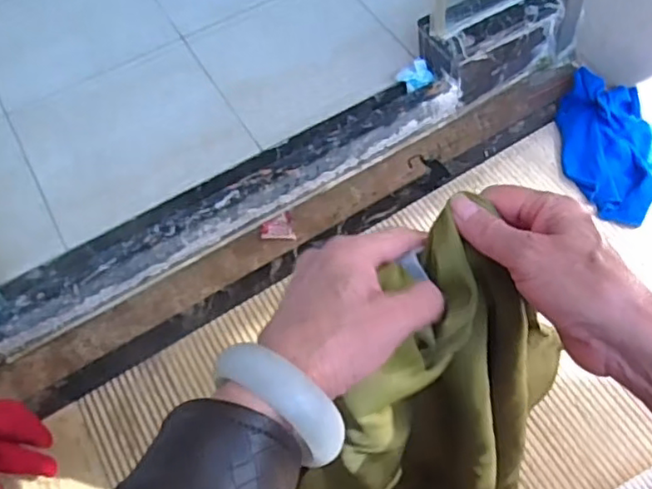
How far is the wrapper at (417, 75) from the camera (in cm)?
99.7
